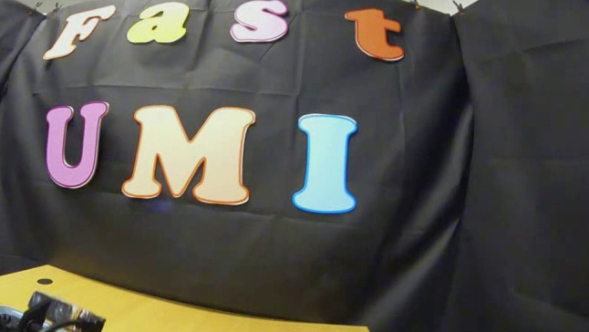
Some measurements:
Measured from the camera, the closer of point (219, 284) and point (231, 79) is point (219, 284).
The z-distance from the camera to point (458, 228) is 83.1 cm.
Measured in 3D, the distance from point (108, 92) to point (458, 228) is 123.7 cm.
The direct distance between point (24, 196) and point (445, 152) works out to 144.2 cm.
